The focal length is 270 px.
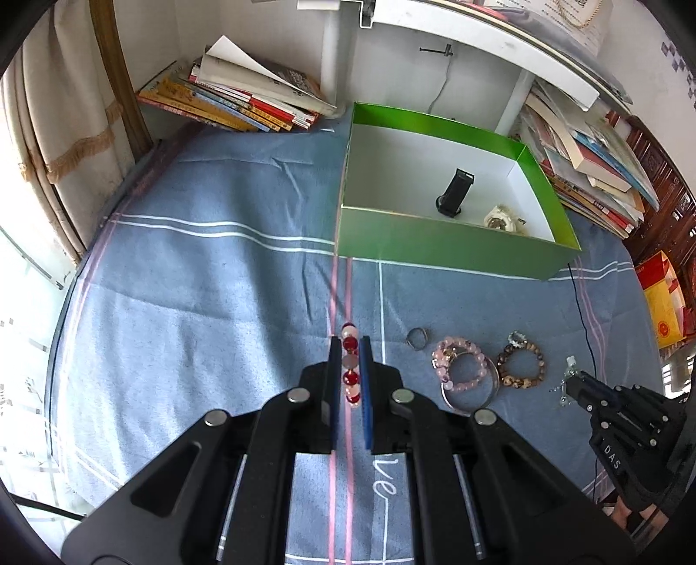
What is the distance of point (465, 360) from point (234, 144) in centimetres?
41.8

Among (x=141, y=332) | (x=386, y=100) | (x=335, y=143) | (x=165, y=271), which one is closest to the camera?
(x=141, y=332)

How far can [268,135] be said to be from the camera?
354 millimetres

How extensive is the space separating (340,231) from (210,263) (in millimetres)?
141

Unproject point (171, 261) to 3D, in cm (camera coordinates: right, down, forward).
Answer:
(-19.8, -1.7, 25.1)

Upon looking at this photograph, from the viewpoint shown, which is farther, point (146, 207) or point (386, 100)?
point (386, 100)

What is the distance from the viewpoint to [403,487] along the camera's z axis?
6.66 inches

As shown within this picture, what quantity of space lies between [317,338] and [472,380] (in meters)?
0.150

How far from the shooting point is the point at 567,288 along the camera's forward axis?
281mm

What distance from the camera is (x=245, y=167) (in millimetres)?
325

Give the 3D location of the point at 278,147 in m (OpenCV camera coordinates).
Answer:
(-0.101, -0.185, 0.345)

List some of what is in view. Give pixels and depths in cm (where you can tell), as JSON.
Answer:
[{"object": "black strap watch", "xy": [455, 194], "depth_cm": 26.8}, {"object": "beige fringed curtain", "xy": [65, 144]}, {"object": "small metal ring", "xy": [418, 337]}]

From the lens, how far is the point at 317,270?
261 millimetres

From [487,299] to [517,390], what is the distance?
0.106m

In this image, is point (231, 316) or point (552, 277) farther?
point (552, 277)

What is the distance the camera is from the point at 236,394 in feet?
0.648

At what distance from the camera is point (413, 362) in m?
0.226

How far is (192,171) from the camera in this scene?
1.050ft
